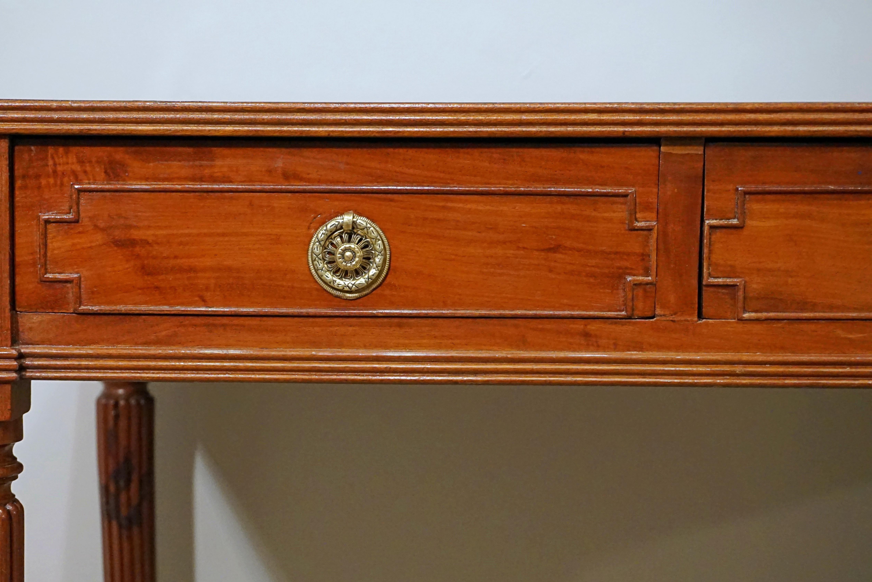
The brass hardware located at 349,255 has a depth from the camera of 32.8 inches.
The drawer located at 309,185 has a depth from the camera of 32.9 inches.
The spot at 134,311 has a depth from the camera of 33.0 inches.
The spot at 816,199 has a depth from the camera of 32.6 inches.
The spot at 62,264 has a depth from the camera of 33.0 inches.
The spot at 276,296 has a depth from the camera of 33.1 inches.
